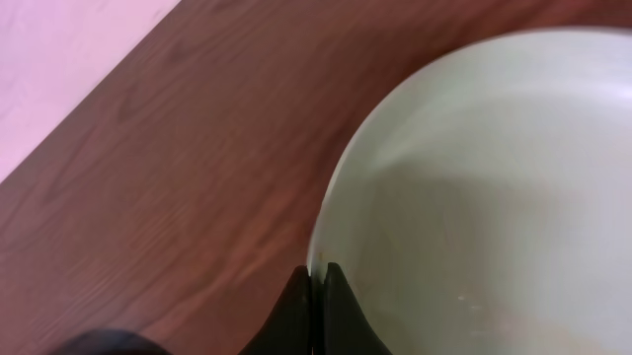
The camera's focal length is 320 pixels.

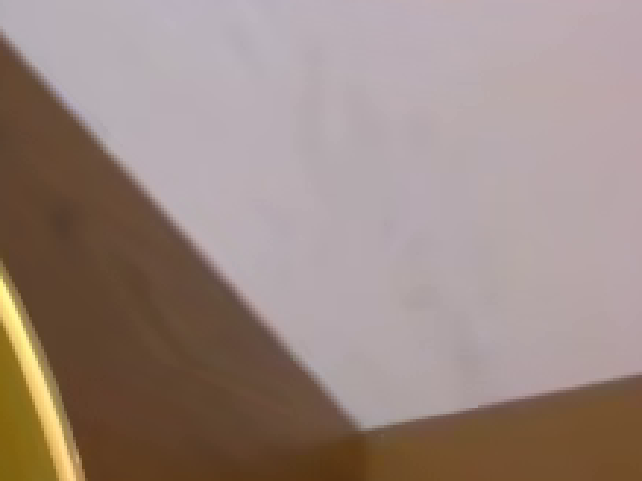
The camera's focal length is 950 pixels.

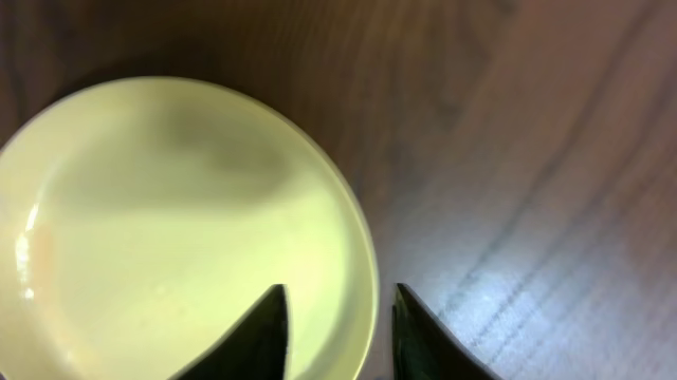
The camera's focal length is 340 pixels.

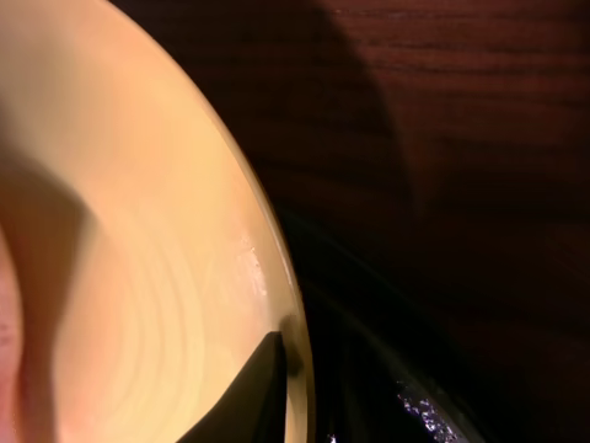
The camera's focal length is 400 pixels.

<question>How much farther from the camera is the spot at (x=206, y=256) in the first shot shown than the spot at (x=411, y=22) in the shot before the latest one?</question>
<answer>3.8 in</answer>
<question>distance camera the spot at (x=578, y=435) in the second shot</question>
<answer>33.4 in</answer>
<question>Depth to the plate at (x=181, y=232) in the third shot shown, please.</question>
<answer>6.5 in</answer>
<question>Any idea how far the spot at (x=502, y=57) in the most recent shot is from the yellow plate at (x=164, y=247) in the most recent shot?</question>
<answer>4.1 in</answer>
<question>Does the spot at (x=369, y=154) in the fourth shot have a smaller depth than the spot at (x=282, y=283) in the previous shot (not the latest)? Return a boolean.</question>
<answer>true</answer>
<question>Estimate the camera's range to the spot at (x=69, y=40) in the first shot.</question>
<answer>14.4 in</answer>
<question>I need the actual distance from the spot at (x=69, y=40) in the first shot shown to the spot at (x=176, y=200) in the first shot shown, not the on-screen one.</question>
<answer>10.0 in</answer>
